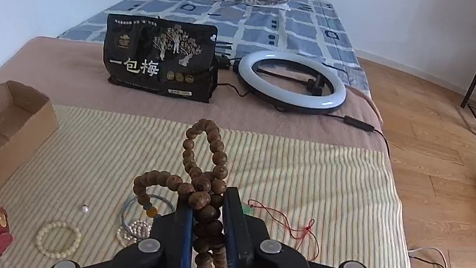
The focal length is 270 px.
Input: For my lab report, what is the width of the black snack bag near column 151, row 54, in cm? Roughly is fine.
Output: About 15 centimetres
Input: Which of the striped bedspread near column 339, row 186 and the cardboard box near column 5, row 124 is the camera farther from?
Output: The cardboard box
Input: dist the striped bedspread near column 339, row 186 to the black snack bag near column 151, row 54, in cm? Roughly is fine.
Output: About 42 centimetres
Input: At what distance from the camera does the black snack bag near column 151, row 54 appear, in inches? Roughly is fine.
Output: About 21 inches
